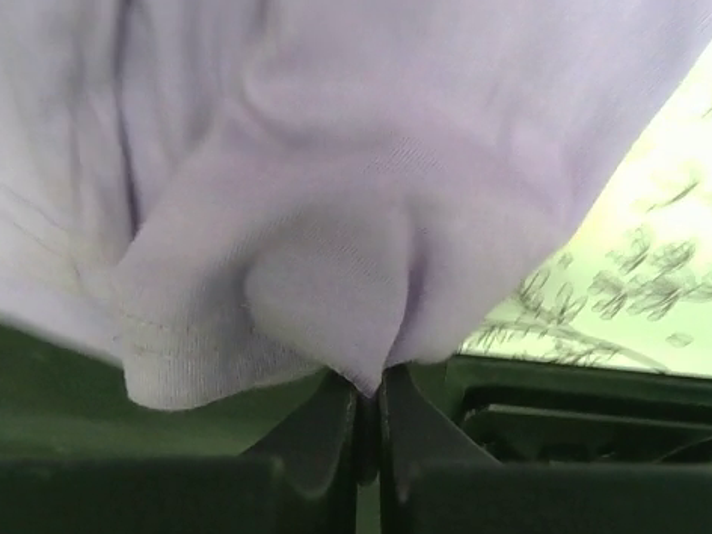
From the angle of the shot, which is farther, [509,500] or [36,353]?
[36,353]

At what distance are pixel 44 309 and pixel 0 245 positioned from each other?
23 millimetres

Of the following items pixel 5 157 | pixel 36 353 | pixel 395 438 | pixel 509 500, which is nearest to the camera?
pixel 509 500

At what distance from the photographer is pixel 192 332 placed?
14.7cm

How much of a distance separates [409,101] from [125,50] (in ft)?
0.21

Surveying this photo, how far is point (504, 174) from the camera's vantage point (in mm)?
137

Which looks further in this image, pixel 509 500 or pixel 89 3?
pixel 89 3

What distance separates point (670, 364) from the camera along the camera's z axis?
177mm

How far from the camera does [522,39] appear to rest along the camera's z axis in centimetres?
12.7

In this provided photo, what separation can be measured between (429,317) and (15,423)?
15.7 centimetres

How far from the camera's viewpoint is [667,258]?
158mm

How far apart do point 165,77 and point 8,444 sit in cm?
15.3

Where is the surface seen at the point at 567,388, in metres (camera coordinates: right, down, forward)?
(0.067, 0.039, 0.184)

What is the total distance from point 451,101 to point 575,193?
0.04 metres

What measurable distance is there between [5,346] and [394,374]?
0.14 meters

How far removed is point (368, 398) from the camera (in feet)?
0.35

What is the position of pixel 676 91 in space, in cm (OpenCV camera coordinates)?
(7.4, -4.0, 13.4)

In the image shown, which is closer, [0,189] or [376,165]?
[376,165]

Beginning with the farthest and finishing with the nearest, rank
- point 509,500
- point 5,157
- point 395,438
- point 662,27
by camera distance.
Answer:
point 5,157 → point 662,27 → point 395,438 → point 509,500

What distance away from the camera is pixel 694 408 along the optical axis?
186mm

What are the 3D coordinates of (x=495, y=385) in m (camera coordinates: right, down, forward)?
(0.045, 0.038, 0.188)

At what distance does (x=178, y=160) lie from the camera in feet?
0.48

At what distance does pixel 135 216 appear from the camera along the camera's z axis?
15.4 centimetres
